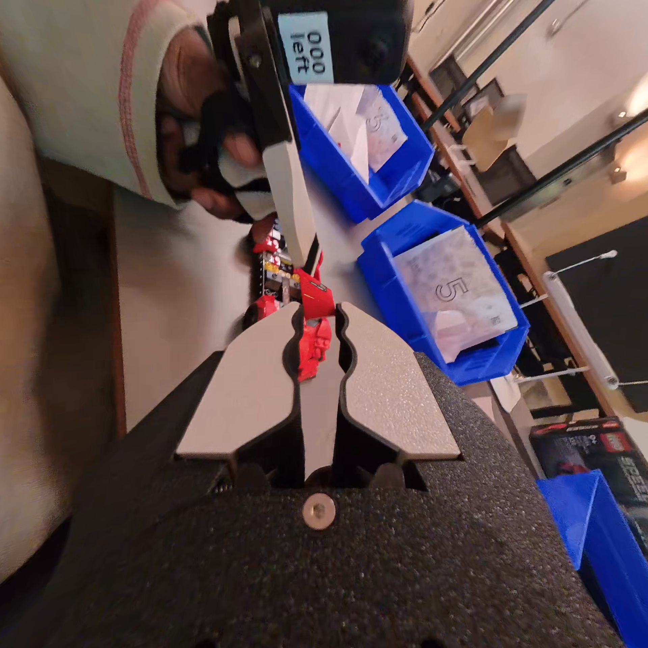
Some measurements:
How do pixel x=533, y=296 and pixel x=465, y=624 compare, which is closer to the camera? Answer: pixel x=465, y=624
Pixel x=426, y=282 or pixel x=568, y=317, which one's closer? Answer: pixel x=426, y=282
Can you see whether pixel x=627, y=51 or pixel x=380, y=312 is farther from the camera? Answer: pixel x=627, y=51
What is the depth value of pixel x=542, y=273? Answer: 511 millimeters
